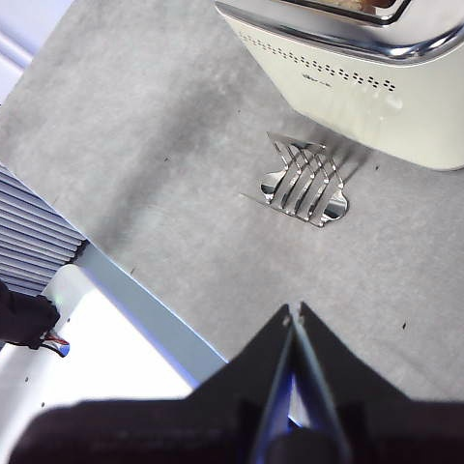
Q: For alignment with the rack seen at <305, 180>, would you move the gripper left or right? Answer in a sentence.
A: To center on the rack seen at <305, 180>, the arm must translate right.
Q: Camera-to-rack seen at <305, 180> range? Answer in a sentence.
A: The z-distance from the camera to the rack seen at <305, 180> is 49.0 cm.
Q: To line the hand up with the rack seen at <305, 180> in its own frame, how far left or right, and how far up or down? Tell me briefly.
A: You'd move 1.2 cm right and 5.2 cm down.
